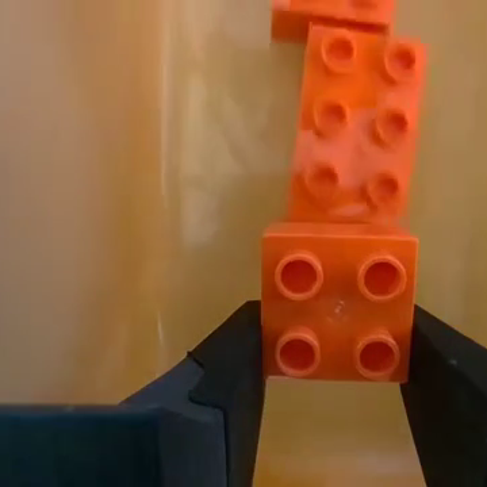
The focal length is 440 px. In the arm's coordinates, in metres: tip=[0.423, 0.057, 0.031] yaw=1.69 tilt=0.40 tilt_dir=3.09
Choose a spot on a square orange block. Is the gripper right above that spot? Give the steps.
Square orange block: at (341, 303)
Spot straight below the gripper: (334, 324)
Error right in the picture ~ -0.002 m
Error up in the picture ~ 0.007 m
Picture right, in the arm's axes = (cos(yaw), sin(yaw)) = (cos(1.69), sin(1.69)) = (-0.119, 0.993)
Picture up, in the arm's axes = (-sin(yaw), cos(yaw)) = (-0.993, -0.119)
Move = error right * picture right + error up * picture up = -0.002 * (-0.119, 0.993) + 0.007 * (-0.993, -0.119) = (-0.007, -0.003) m
New position = tip + move = (0.423, 0.057) + (-0.007, -0.003) = (0.416, 0.054) m
Distance to move = sqrt((-0.007)**2 + (-0.003)**2) = 0.008 m
Lined up (within 0.02 m)? 0.008 < 0.02, so yes
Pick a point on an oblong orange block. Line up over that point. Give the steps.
Oblong orange block: at (356, 125)
Spot straight below the gripper: (334, 324)
Error right in the picture ~ 0.004 m
Error up in the picture ~ 0.048 m
Picture right, in the arm's axes = (cos(yaw), sin(yaw)) = (cos(1.69), sin(1.69)) = (-0.119, 0.993)
Picture up, in the arm's axes = (-sin(yaw), cos(yaw)) = (-0.993, -0.119)
Move = error right * picture right + error up * picture up = 0.004 * (-0.119, 0.993) + 0.048 * (-0.993, -0.119) = (-0.048, -0.002) m
New position = tip + move = (0.423, 0.057) + (-0.048, -0.002) = (0.375, 0.055) m
Distance to move = sqrt((-0.048)**2 + (-0.002)**2) = 0.048 m
Lined up before moving (within 0.02 m)? 0.048 >= 0.02, so no
